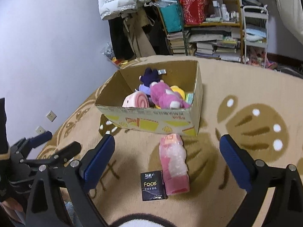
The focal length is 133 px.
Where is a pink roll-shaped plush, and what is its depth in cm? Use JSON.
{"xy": [137, 102], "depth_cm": 31.2}
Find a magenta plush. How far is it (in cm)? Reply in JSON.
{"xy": [164, 97], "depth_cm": 25.8}
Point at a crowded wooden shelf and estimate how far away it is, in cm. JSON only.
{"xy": [210, 24], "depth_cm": 90.7}
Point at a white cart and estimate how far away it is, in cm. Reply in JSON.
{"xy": [256, 33], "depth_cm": 75.0}
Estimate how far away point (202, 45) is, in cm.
109.6
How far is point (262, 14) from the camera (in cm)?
58.9
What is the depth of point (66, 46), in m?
0.93
